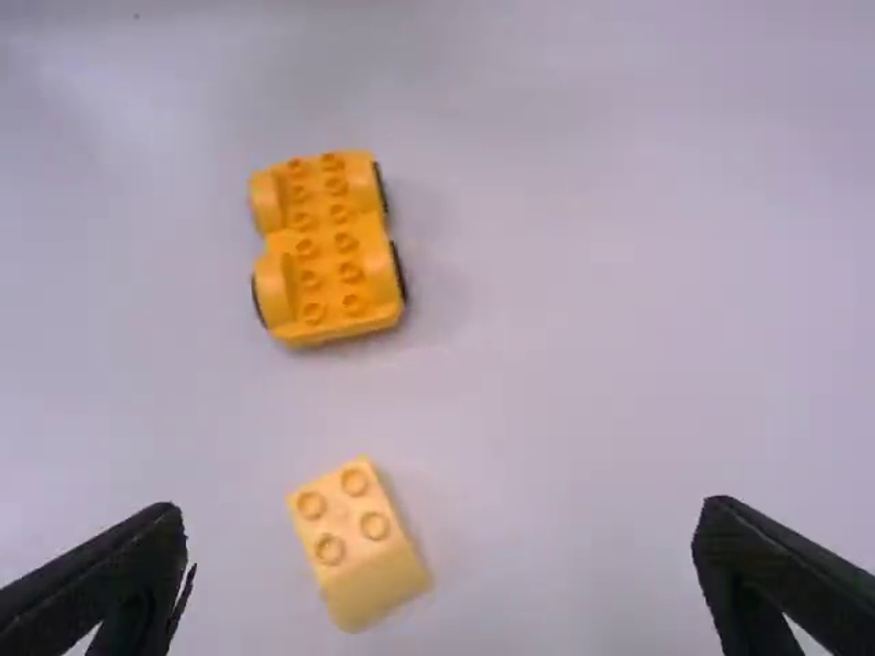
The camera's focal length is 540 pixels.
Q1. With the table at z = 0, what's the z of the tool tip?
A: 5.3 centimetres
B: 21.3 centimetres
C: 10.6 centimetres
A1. C

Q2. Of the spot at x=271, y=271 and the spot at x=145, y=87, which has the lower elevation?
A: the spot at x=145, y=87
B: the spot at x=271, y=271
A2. A

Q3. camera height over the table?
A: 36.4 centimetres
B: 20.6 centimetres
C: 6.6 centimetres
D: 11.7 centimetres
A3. B

